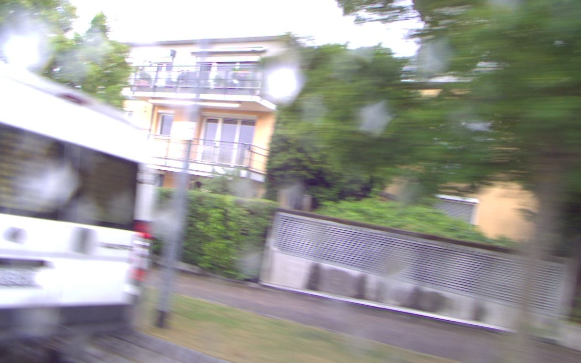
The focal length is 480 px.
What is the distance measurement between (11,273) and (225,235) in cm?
788

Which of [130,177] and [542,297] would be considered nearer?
[542,297]

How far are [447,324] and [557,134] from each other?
6.11 meters

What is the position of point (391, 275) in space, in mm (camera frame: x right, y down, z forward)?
(2080, 1880, 9782)

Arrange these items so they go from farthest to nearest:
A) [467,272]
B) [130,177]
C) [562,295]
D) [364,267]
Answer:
[364,267] → [467,272] → [562,295] → [130,177]

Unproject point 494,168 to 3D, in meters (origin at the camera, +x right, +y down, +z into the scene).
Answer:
(1.86, -0.10, 4.47)

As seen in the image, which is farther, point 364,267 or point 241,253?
point 241,253

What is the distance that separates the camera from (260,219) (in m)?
11.2

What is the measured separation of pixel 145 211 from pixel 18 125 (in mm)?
1437

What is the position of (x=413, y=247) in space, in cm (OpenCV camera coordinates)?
(251, 129, 972)

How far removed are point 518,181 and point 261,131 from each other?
16535 millimetres

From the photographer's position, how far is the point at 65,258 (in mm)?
4007

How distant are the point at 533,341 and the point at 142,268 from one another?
374 centimetres

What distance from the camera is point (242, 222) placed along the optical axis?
1154cm

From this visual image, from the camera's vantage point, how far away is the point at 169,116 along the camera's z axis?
76.2 ft

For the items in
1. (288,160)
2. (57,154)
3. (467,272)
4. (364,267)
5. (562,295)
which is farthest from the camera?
(288,160)

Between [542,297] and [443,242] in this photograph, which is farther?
[443,242]

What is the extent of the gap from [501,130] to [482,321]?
19.8ft

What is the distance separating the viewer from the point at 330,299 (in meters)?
10.4

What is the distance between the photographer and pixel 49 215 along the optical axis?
12.9ft

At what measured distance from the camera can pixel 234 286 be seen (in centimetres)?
1110

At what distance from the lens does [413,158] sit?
5.23 m

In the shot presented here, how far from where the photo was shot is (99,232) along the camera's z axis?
432cm
